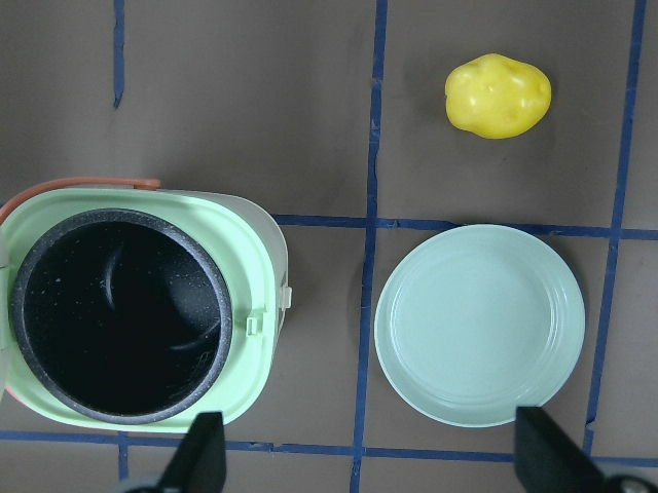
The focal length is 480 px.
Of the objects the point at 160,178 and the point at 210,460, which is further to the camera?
the point at 160,178

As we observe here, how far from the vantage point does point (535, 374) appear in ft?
1.550

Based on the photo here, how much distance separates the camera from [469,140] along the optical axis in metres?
0.453

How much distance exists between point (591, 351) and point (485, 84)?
0.287 meters

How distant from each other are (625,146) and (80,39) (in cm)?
52.4

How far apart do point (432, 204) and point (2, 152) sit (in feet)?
1.370

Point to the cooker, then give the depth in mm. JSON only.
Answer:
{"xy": [258, 247], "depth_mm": 303}

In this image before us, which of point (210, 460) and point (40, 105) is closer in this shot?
point (210, 460)

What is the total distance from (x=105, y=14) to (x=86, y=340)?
0.300m

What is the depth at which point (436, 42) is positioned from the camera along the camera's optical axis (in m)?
0.442

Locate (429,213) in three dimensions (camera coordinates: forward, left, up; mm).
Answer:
(463, -96, 34)

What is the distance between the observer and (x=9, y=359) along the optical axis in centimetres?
31.1

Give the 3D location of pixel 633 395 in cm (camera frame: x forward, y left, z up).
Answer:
(48.5, -31.0, -15.1)

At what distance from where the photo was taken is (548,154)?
1.489 ft

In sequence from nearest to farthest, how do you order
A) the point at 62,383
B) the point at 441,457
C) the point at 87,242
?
the point at 62,383, the point at 87,242, the point at 441,457

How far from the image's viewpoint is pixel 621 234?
0.464 meters

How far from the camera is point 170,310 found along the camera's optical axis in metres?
0.420

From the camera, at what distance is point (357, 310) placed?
476 millimetres

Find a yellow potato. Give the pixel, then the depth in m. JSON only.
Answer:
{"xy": [498, 95], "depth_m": 0.402}
